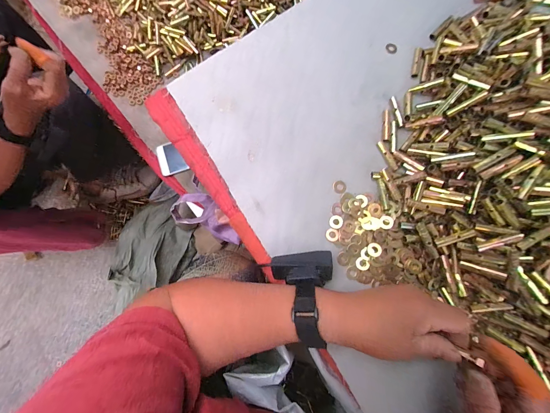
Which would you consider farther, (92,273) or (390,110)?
(92,273)

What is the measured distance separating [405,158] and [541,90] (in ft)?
0.472

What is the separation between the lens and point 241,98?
353 mm

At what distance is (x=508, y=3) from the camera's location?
38.1 cm

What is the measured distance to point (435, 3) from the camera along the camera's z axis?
1.285 ft

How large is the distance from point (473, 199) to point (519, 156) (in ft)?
0.195

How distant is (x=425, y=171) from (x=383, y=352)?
212 mm

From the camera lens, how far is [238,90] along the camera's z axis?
356mm

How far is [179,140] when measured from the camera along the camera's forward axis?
0.356 metres

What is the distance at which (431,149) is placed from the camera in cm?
32.8

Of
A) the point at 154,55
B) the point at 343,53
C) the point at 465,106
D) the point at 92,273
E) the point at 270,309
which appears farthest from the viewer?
the point at 92,273

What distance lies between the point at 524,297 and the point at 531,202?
0.356ft

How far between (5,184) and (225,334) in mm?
554

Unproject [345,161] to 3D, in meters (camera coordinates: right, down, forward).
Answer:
(0.093, -0.059, 0.350)

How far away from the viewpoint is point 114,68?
1.956 feet

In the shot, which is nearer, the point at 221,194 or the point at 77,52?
the point at 221,194

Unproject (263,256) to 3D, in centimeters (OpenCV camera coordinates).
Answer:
(-1.4, 6.4, 33.4)

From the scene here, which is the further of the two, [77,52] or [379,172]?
[77,52]

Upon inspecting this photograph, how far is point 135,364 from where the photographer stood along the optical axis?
0.213 m

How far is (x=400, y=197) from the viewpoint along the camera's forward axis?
336mm

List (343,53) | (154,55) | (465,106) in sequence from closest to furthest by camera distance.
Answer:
(465,106) < (343,53) < (154,55)

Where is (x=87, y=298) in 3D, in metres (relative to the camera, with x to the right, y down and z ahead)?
(-0.651, 0.321, 0.922)

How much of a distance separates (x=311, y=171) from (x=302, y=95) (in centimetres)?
10.4
